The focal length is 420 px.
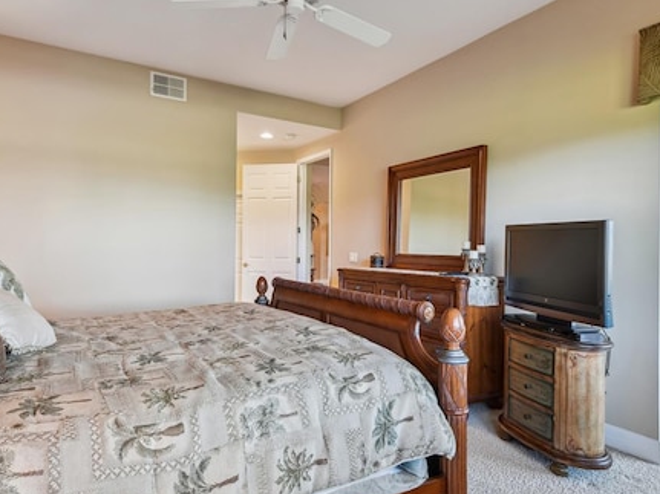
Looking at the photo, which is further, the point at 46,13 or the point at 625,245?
the point at 46,13

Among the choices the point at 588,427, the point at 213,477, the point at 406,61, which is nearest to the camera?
the point at 213,477

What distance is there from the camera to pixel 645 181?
239 cm

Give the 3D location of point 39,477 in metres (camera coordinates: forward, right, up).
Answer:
(0.98, -0.67, -0.54)

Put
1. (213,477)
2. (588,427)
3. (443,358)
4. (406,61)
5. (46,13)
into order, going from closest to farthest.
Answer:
(213,477), (443,358), (588,427), (46,13), (406,61)

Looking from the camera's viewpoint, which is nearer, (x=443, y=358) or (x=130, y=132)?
(x=443, y=358)

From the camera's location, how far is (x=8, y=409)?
1140mm

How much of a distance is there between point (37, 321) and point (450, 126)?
3280 millimetres

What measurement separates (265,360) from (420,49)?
309 centimetres

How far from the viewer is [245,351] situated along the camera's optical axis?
1665 millimetres

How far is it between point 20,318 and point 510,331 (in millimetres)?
2571

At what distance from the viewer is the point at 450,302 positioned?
2.98m

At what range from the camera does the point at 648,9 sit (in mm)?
2387

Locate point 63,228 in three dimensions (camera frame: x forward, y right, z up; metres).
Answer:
(3.69, -2.30, 0.16)

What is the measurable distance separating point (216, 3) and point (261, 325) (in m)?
1.64

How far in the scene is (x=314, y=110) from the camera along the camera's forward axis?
5023 mm

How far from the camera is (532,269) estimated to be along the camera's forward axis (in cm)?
269

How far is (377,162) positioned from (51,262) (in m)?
3.23

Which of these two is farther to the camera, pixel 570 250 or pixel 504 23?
pixel 504 23

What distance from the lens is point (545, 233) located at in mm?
2604

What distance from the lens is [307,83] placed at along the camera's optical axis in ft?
14.4

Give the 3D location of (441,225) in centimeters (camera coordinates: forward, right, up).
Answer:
(379, 101, 19)

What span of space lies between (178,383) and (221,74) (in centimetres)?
361
